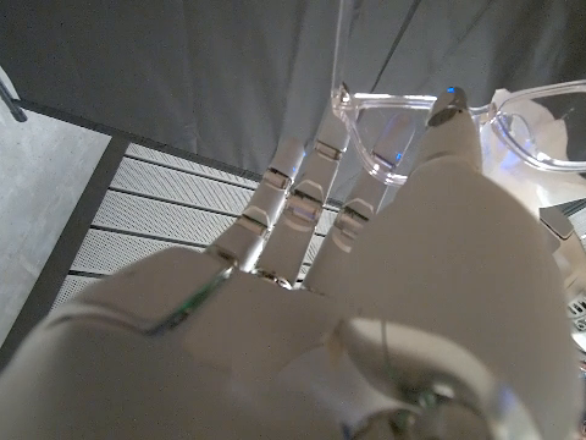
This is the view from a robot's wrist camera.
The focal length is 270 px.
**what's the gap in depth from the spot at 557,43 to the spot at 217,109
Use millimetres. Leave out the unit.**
235

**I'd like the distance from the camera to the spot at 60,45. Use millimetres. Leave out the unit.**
631

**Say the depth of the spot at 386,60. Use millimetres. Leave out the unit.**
524

